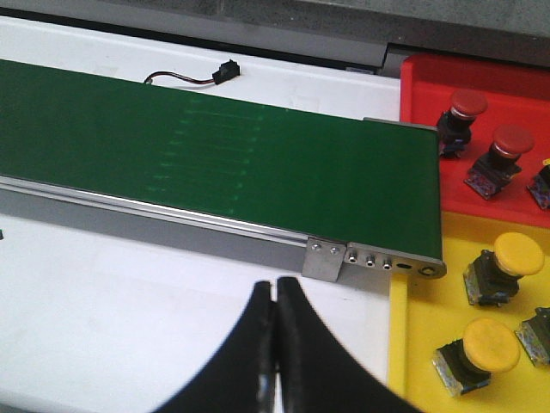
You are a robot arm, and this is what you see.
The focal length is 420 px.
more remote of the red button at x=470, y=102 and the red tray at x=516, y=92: red tray
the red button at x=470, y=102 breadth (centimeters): 3.5
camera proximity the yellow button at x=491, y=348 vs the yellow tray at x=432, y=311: yellow button
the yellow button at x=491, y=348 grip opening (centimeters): 3.8
